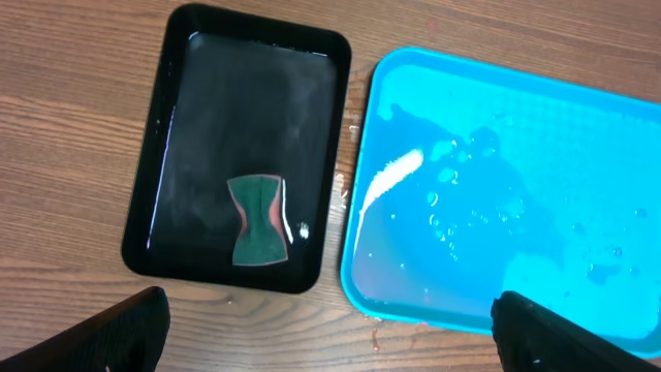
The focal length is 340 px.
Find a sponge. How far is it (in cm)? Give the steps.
Location: (255, 189)
Edge pixels: (254, 174), (260, 265)
Span in the image = √((260 - 254)² + (265 - 174)²) = 91 px
Real span ≈ 9.0 cm
Distance from the camera = focal length · real span / span in the image = 340 · 9.0 / 91 = 33.6 cm
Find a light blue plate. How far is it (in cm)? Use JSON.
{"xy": [506, 200], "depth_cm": 39.5}
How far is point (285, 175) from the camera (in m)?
0.366
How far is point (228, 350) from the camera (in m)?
0.347
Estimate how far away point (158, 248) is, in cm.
34.3
